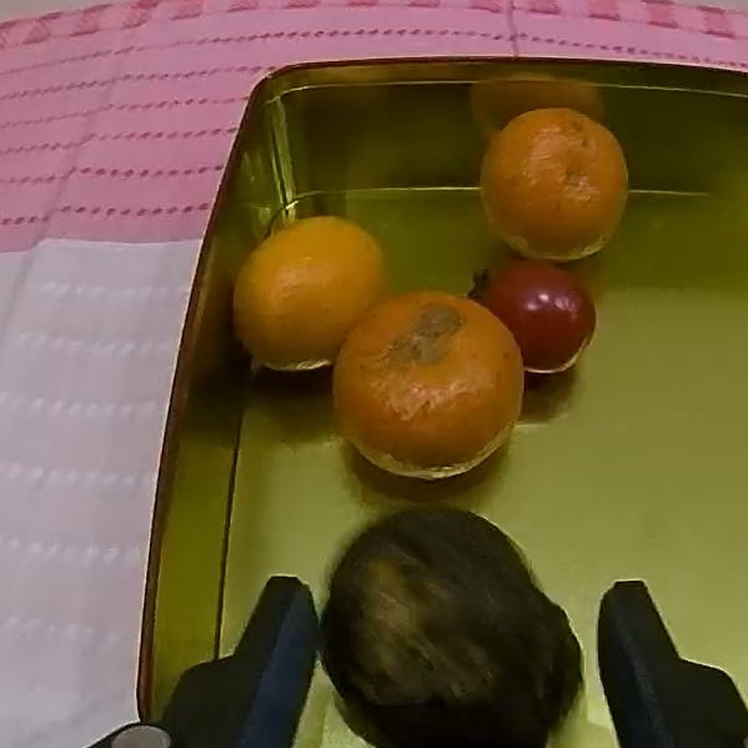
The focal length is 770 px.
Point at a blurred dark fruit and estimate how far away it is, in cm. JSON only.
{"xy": [448, 658], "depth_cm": 10.2}
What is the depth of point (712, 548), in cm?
17.2
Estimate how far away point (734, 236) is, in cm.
22.8
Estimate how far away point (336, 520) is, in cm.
17.3
